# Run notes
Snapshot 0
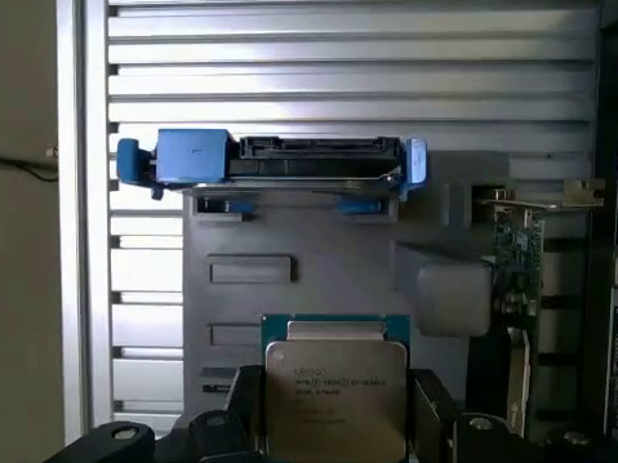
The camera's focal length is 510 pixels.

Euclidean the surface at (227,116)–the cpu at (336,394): 24.7 cm
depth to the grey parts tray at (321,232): 33.5 cm
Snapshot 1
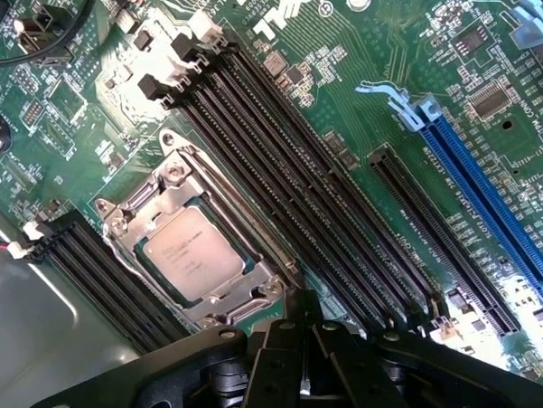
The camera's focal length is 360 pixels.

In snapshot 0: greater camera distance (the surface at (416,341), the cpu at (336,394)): The surface at (416,341)
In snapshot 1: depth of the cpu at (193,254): 17.0 cm
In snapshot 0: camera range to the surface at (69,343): 34.5 cm
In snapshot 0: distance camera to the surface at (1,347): 118.5 cm
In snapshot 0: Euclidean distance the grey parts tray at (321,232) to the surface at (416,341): 9.4 cm
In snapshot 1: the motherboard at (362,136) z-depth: 13.7 cm
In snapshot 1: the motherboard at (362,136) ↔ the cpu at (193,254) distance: 9.4 cm
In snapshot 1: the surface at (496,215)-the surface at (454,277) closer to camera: The surface at (496,215)
